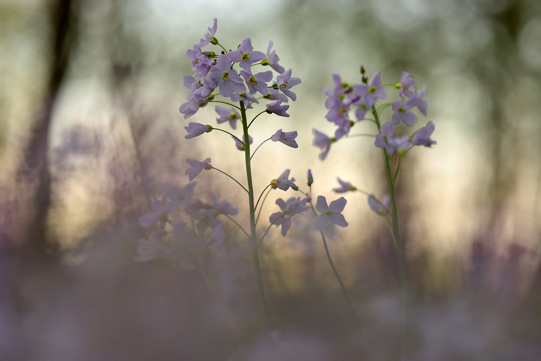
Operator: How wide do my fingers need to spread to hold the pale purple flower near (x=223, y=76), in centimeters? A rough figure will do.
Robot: I'd say 2 centimeters.
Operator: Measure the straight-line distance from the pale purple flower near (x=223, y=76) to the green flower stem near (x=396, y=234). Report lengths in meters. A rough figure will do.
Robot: The distance is about 0.11 meters.
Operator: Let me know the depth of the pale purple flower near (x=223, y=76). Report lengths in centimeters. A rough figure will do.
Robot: It's 16 centimeters away.
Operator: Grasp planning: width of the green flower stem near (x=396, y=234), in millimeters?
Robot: Around 3 millimeters, I'd say.
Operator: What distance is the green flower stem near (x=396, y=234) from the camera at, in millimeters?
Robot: Close to 163 millimeters.
